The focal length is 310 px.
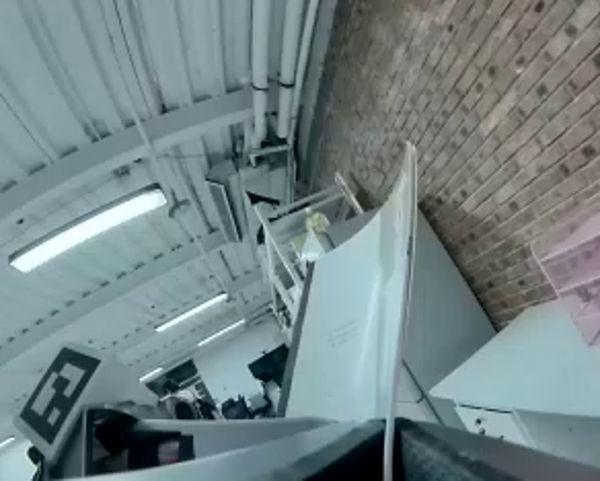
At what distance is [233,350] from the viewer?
14.844ft

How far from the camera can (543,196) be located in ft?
2.663

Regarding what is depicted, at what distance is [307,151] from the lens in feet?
8.314

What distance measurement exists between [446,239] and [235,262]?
3.239m

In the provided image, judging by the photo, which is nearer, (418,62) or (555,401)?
(555,401)

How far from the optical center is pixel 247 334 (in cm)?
463.8

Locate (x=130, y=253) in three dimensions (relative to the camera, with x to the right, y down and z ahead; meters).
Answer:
(-1.797, 0.115, 3.298)

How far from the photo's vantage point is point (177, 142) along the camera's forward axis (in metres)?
2.063

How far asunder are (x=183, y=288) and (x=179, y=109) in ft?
9.471

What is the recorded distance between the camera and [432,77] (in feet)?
3.513

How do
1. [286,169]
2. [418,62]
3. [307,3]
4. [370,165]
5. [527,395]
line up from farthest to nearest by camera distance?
1. [286,169]
2. [370,165]
3. [307,3]
4. [418,62]
5. [527,395]

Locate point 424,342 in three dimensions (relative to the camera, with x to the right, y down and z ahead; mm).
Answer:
(489, 414, 1143)

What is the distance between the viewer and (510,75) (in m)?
0.768

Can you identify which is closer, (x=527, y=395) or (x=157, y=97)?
(x=527, y=395)

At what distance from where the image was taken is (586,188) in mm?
658

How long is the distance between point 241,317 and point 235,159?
267.6 cm

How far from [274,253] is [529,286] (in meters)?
1.669

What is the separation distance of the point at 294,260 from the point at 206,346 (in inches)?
132.83

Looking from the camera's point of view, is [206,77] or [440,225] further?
[206,77]

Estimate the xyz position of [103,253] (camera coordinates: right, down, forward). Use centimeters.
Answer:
(-197.3, 10.1, 307.0)

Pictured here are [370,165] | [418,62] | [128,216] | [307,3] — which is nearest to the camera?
[418,62]

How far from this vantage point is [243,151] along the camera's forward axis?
257.2 centimetres

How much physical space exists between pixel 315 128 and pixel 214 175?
873mm
